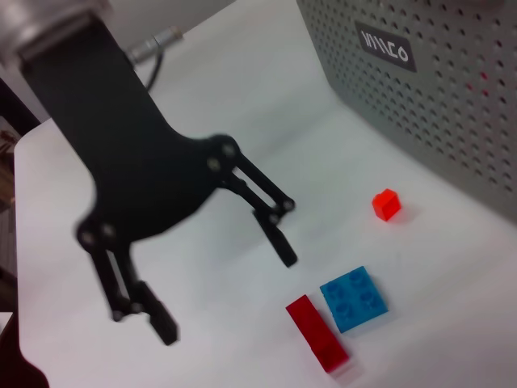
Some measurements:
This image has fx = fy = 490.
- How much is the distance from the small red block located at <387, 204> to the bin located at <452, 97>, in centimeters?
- approx 9.1 cm
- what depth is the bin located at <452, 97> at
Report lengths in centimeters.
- I'd say 26.4 cm.
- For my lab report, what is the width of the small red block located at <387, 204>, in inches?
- Around 0.7 in, I'd say.
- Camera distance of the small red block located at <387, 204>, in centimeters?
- About 33.2 cm from the camera.
